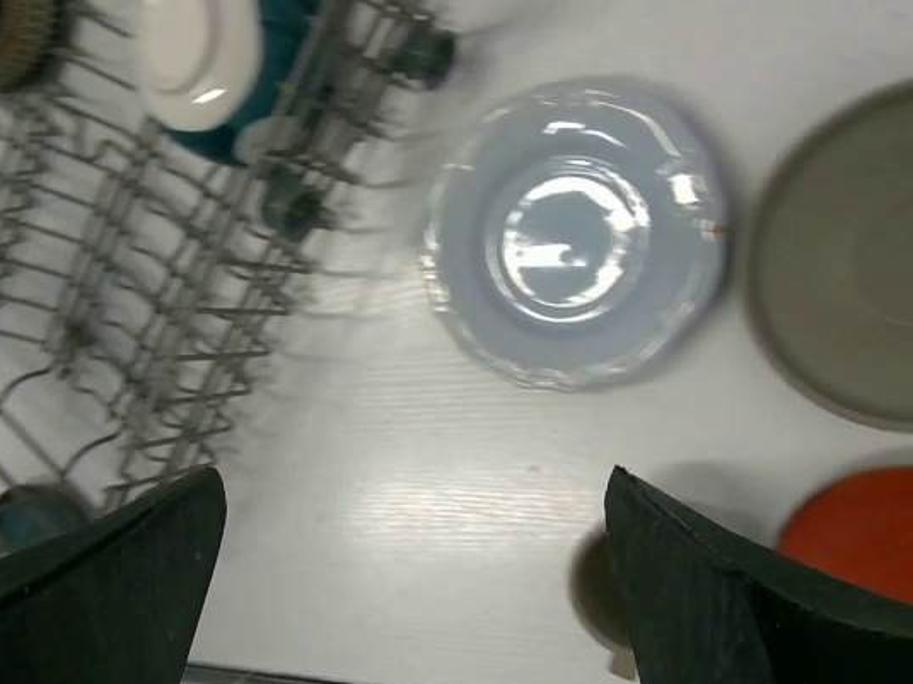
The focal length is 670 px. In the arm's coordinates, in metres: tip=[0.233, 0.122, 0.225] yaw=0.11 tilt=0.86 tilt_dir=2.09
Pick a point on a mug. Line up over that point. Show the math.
Mug: at (214, 58)
Going straight down, the gripper lands at: (609, 400)
Error right in the image ≈ -0.185 m
Error up in the image ≈ 0.173 m
Image right, in the arm's axes = (cos(yaw), sin(yaw)) = (cos(0.11), sin(0.11)) = (0.994, 0.110)
Image up, in the arm's axes = (-sin(yaw), cos(yaw)) = (-0.110, 0.994)
Move = error right · image right + error up · image up = -0.185 · (0.994, 0.110) + 0.173 · (-0.110, 0.994) = (-0.203, 0.152) m
Target = tip + move = (0.233, 0.122) + (-0.203, 0.152) = (0.030, 0.274) m
Distance to move = √((-0.203)² + 0.152²) = 0.254 m
Lined up before the move (within 0.02 m)? 0.254 ≥ 0.02, so no
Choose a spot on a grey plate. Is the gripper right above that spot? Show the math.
Grey plate: at (855, 256)
Going straight down, the gripper lands at: (609, 400)
Error right in the image ≈ 0.105 m
Error up in the image ≈ 0.068 m
Image right, in the arm's axes = (cos(yaw), sin(yaw)) = (cos(0.11), sin(0.11)) = (0.994, 0.110)
Image up, in the arm's axes = (-sin(yaw), cos(yaw)) = (-0.110, 0.994)
Move = error right · image right + error up · image up = 0.105 · (0.994, 0.110) + 0.068 · (-0.110, 0.994) = (0.097, 0.079) m
Target = tip + move = (0.233, 0.122) + (0.097, 0.079) = (0.330, 0.201) m
Distance to move = √(0.097² + 0.079²) = 0.125 m
Lined up (within 0.02 m)? 0.125 ≥ 0.02, so no
